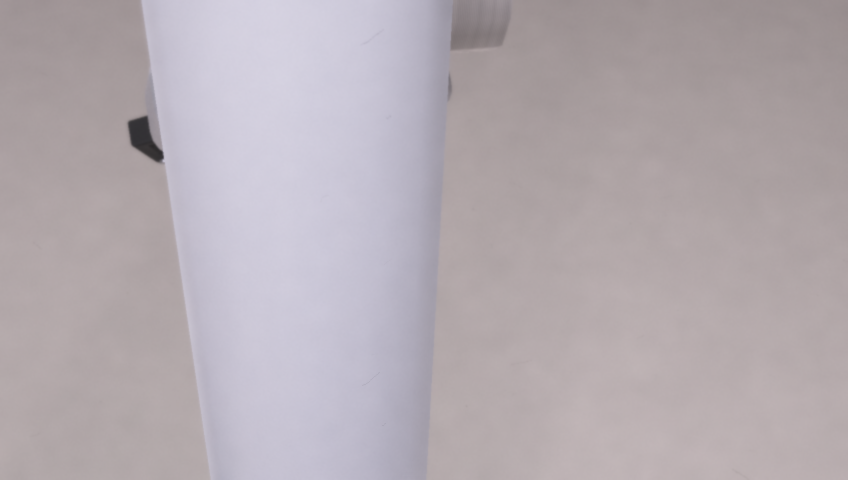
distance from camera to the spot at pixel (404, 223) ... 24 cm.
the spot at pixel (58, 408) vs the spot at pixel (377, 316) depth delta ... 58 cm.
further back: the spot at pixel (15, 201) or the spot at pixel (227, 394) ... The spot at pixel (15, 201).
viewer distance to the spot at pixel (370, 279) ... 24 cm.
the spot at pixel (198, 135) depth from viewpoint ... 22 cm.
